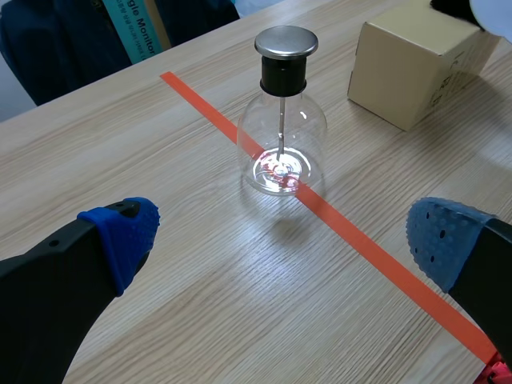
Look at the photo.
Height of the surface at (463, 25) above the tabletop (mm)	102
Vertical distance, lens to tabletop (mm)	276
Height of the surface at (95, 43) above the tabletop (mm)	30
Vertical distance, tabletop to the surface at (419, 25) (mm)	104
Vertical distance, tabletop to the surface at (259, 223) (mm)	0
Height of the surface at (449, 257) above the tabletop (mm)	191
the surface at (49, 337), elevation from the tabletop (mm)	205
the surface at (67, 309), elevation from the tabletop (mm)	204
